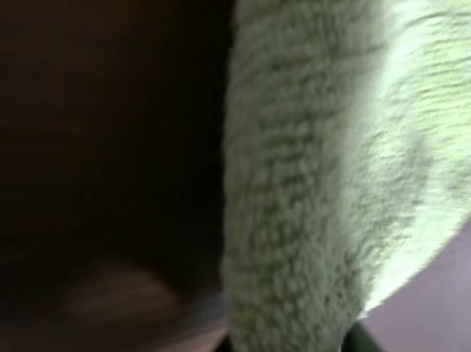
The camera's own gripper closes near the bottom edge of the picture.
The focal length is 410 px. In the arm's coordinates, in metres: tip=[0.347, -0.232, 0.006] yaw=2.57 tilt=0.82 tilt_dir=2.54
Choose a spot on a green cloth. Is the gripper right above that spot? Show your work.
Green cloth: at (413, 72)
Going straight down, the gripper lands at: (245, 306)
Offset right in the image ≈ 0.065 m
Offset up in the image ≈ 0.050 m
Image right, in the arm's axes = (cos(yaw), sin(yaw)) = (cos(2.57), sin(2.57)) = (-0.841, 0.541)
Image up, in the arm's axes = (-sin(yaw), cos(yaw)) = (-0.541, -0.841)
Move = offset right × image right + offset up × image up = 0.065 × (-0.841, 0.541) + 0.050 × (-0.541, -0.841) = (-0.082, -0.007) m
New position = tip + move = (0.347, -0.232) + (-0.082, -0.007) = (0.265, -0.239) m
Length of the move = √((-0.082)² + (-0.007)²) = 0.082 m
Lined up (within 0.02 m)? 0.082 ≥ 0.02, so no
